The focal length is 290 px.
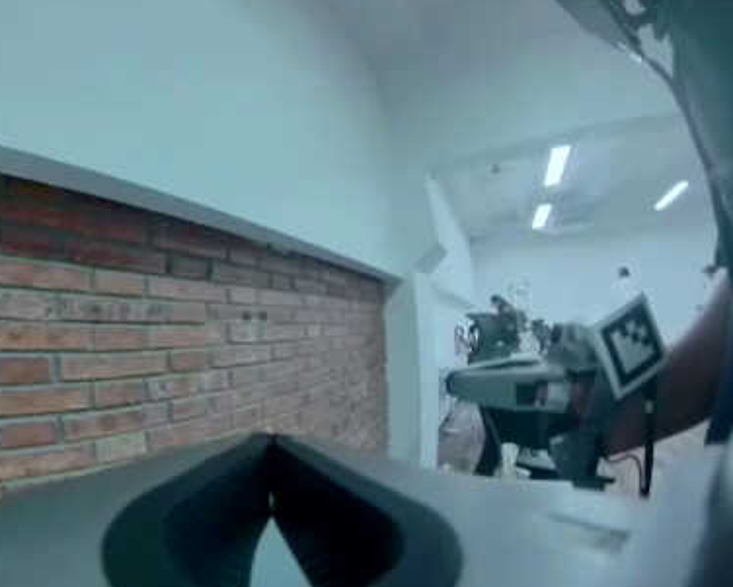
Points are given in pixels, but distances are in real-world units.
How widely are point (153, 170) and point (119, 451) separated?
54.3cm

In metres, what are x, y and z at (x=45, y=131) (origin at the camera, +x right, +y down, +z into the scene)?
(-0.440, -0.253, 0.230)

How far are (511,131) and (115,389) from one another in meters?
2.079

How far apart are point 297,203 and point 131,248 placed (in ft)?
1.605

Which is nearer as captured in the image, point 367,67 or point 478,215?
point 367,67

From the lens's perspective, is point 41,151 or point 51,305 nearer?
point 41,151

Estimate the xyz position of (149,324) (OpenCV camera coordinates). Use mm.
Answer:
(-435, 65, 487)

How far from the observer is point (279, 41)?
35.82 inches

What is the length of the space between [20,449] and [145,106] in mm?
662

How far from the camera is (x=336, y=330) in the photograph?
1.255 metres

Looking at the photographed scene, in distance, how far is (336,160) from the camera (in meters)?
1.142

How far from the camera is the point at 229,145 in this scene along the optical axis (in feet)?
1.971

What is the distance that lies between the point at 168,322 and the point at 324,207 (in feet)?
2.114

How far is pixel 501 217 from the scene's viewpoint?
12.798ft

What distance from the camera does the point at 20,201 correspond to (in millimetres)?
262

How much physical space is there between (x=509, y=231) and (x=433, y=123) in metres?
3.086

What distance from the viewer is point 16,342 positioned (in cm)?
24.5

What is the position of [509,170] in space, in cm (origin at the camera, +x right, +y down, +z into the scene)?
(145.5, -117.8, 285.7)

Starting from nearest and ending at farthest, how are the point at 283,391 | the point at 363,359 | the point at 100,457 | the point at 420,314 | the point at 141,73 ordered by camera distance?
the point at 100,457 → the point at 141,73 → the point at 283,391 → the point at 363,359 → the point at 420,314

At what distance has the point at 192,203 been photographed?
1.639 feet

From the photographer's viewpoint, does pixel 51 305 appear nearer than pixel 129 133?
Yes

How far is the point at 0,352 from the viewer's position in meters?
0.219

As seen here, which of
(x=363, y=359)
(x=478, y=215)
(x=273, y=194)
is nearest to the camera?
(x=273, y=194)
